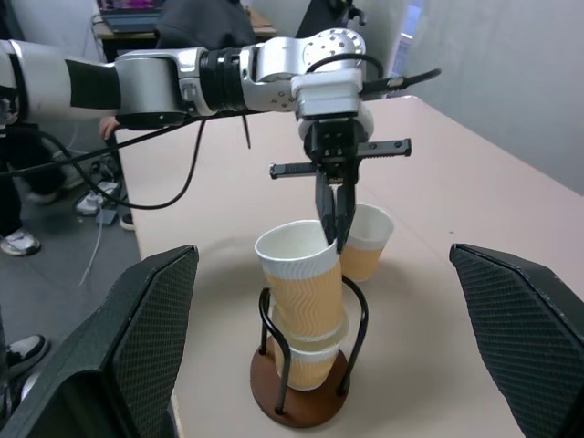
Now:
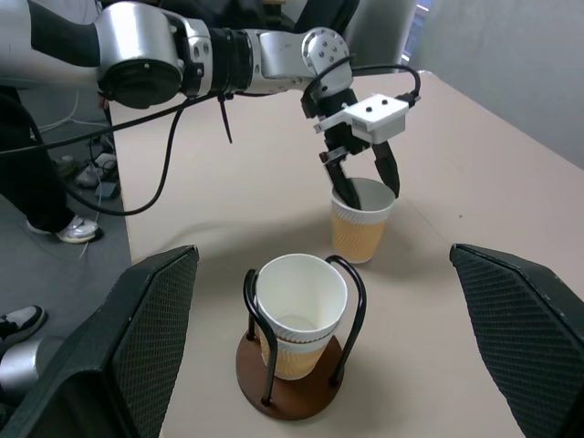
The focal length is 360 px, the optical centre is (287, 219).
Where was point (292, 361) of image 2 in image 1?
[305, 371]
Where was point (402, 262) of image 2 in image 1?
[399, 277]
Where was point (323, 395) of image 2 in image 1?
[332, 403]
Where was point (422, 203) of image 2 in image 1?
[415, 222]
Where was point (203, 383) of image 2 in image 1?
[221, 396]
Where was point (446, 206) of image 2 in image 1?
[438, 224]
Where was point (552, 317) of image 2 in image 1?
on the gripper
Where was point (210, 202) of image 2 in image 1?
[217, 227]
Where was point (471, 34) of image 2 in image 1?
[453, 61]
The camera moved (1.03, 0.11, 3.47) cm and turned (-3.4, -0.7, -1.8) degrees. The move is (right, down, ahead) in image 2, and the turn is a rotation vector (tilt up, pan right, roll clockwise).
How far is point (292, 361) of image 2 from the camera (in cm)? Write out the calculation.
In image 1: (305, 371)
Lens distortion: small
With the camera's turn undone = (305, 371) rotated by (3.4, 0.7, 1.8) degrees = (305, 347)
Parallax in y = 347 − 361 = -14 px
Pixels from centre = 347 − 219 = 128 px
Depth = (focal length × move down − pixels from centre × move ahead) ÷ parallax = (360 × 0.11 − 128 × 3.47) ÷ (-14) = (39.6 − 444.16) ÷ (-14) = -404.56 ÷ (-14) = 28.9 cm
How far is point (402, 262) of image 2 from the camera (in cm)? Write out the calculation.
In image 1: (399, 277)
Lens distortion: small
With the camera's turn undone = (399, 277) rotated by (3.4, 0.7, 1.8) degrees = (401, 259)
Parallax in y = 259 − 262 = -3 px, too small to triangulate
Estimated depth ≈ 45.3 cm
